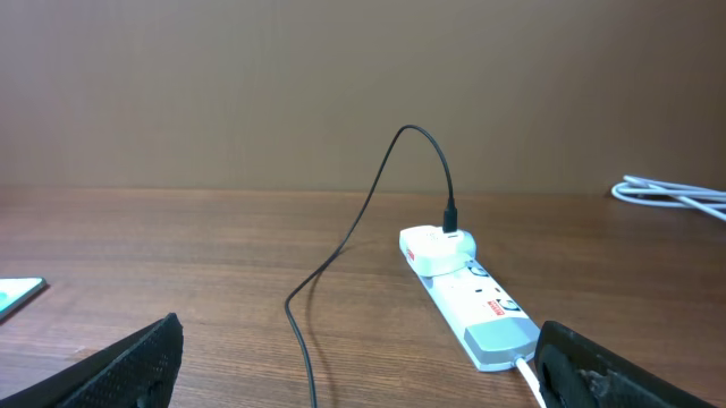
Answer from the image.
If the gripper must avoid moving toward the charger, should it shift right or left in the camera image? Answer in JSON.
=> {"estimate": "left"}
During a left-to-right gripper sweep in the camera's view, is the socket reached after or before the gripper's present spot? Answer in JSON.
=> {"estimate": "after"}
